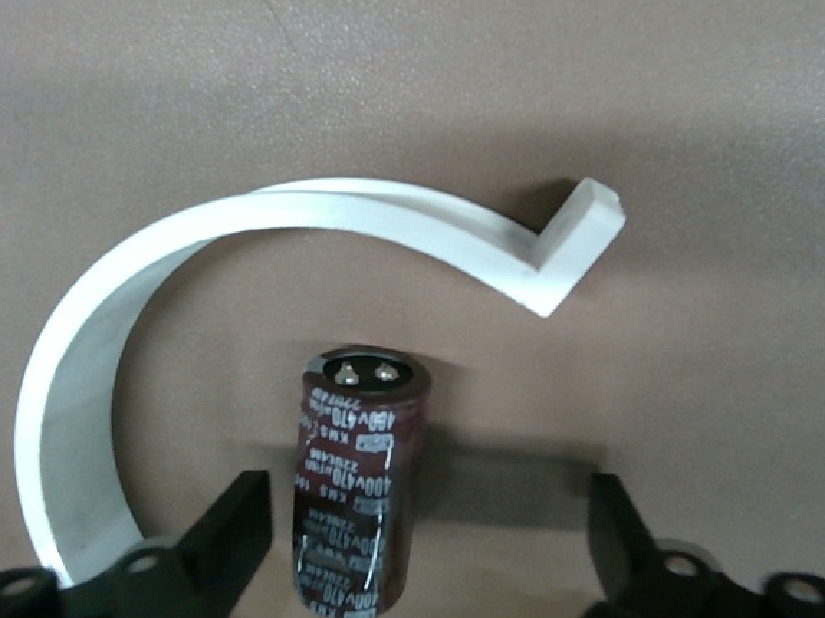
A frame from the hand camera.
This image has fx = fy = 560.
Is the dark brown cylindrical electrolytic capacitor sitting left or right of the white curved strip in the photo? right
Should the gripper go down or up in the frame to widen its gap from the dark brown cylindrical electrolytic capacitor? down
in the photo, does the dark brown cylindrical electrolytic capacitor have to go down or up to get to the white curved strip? down
